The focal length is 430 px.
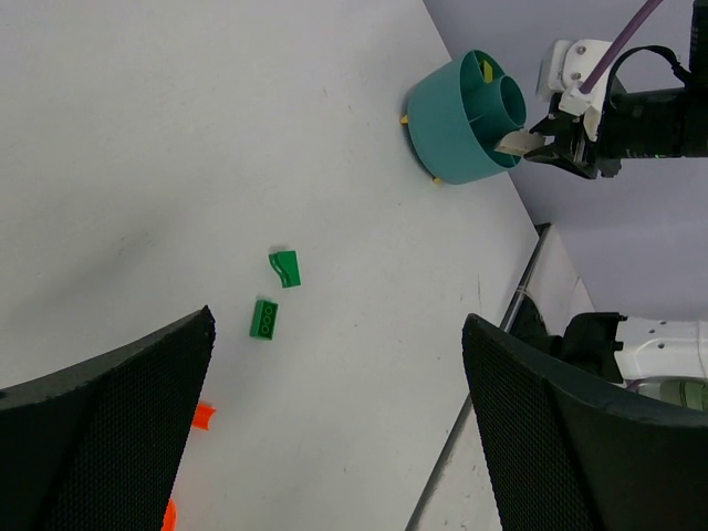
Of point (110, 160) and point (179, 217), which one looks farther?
point (179, 217)

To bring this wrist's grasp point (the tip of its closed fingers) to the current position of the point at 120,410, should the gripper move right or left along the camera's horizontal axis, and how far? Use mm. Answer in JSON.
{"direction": "left", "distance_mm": 44}

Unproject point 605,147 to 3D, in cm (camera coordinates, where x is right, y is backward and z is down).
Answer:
(22.5, -38.1, -10.7)

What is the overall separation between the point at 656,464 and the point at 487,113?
0.50 m

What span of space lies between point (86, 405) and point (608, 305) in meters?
0.94

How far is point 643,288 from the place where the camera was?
2.563 feet

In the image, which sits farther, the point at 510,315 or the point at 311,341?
the point at 510,315

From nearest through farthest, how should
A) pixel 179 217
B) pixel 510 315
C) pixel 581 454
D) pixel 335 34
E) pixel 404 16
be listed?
pixel 581 454 → pixel 179 217 → pixel 335 34 → pixel 404 16 → pixel 510 315

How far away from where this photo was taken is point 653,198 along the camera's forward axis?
2.212 ft

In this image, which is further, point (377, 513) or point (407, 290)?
point (407, 290)

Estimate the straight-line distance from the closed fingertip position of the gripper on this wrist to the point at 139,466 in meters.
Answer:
0.07

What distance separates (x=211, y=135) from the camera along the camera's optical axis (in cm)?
36.5

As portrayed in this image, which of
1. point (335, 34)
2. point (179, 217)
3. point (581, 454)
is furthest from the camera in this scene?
point (335, 34)

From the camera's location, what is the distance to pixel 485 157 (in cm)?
48.9

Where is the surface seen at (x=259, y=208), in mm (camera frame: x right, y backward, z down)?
(-83, -386, -53)

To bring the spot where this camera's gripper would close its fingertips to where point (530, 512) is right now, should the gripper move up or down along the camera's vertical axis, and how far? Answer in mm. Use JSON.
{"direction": "down", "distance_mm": 34}

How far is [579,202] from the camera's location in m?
0.74

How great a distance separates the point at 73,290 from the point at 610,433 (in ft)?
1.02

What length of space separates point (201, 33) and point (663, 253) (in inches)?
30.08

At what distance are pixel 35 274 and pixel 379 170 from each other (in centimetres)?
35.0

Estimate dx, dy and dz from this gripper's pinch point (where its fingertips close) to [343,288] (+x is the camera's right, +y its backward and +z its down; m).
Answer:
(-0.003, -0.289, 0.002)

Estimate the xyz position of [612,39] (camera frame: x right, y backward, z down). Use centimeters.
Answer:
(34.8, -57.2, -30.6)

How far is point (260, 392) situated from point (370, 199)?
0.784 feet

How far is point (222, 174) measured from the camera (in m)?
0.37

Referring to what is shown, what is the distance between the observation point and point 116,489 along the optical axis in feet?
0.30

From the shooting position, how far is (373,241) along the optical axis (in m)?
0.48

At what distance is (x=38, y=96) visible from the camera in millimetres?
284
